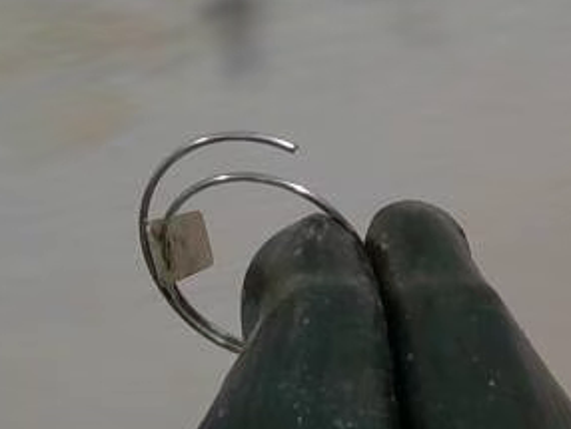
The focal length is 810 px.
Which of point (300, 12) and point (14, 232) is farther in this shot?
point (14, 232)

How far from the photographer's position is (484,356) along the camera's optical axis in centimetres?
6.8

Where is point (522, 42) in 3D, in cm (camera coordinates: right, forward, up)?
(6.2, 21.1, 4.5)

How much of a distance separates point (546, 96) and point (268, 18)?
0.260ft

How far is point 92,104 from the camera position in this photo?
221 millimetres

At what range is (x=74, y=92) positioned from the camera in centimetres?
21.9

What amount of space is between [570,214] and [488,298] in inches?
7.11

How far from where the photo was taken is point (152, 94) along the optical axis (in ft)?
0.721

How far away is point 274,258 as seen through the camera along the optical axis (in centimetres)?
9.2

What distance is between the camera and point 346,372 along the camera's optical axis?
6.6 centimetres

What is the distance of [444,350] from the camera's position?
0.069 m

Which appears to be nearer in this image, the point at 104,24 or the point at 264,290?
the point at 264,290

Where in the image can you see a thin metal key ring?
[146, 206]

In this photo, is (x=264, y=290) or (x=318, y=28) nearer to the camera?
(x=264, y=290)

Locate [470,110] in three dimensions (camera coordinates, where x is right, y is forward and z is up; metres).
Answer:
(0.051, 0.223, 0.029)

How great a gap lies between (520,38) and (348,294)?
155mm

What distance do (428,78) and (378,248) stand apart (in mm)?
132

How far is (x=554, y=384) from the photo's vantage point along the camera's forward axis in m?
0.069
